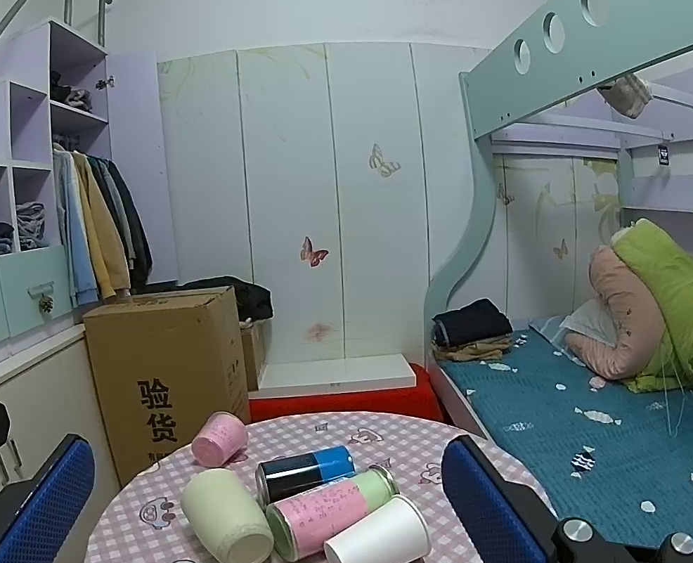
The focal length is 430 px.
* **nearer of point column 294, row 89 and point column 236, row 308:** point column 236, row 308
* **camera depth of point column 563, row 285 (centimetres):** 199
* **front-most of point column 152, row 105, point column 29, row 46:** point column 29, row 46
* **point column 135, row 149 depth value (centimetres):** 169
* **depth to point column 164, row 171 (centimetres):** 173
